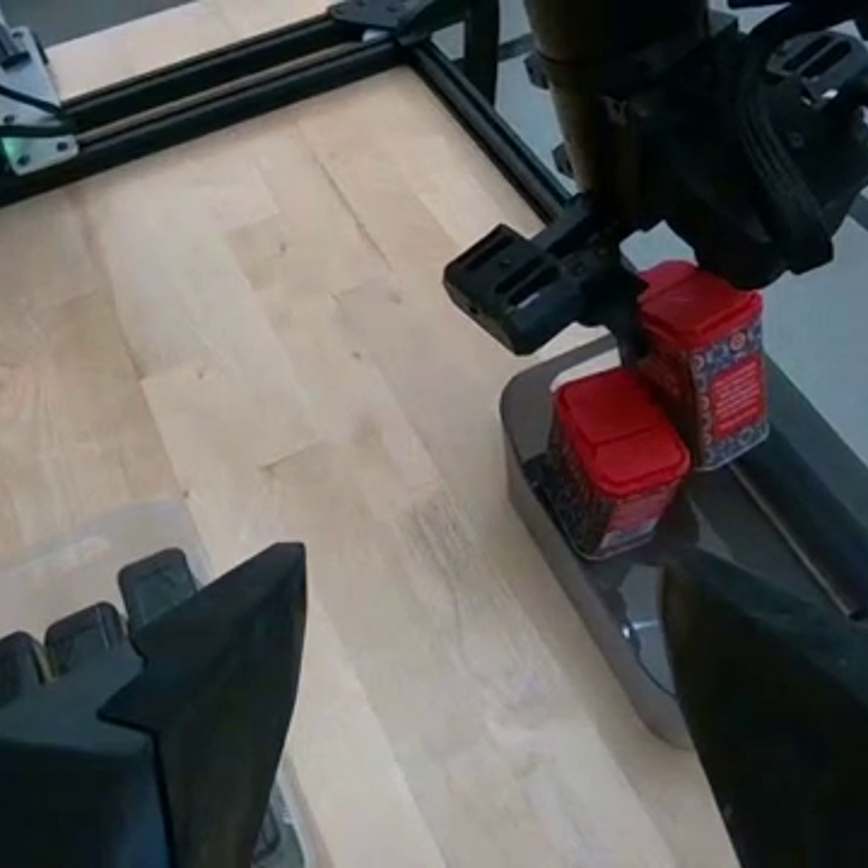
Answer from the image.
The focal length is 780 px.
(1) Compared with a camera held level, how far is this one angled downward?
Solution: 59°.
